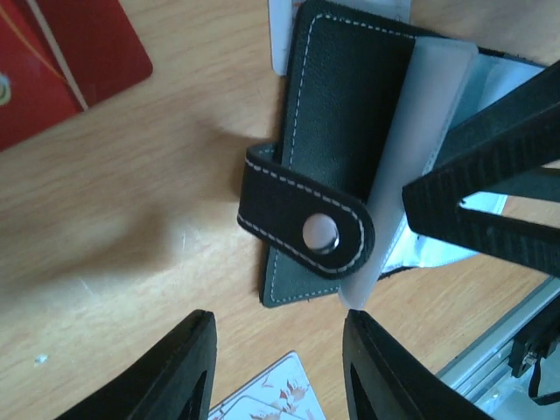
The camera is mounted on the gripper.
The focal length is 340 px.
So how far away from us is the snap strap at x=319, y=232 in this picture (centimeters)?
I'd say 8.0 cm.

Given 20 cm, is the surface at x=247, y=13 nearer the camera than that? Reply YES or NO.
YES.

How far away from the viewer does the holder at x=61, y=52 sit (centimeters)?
I'd say 7.4 cm.

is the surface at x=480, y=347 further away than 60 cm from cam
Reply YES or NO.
NO.

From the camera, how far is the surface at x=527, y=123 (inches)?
Approximately 3.1 in.

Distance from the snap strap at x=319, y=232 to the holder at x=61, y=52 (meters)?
That's roughly 0.070 m.

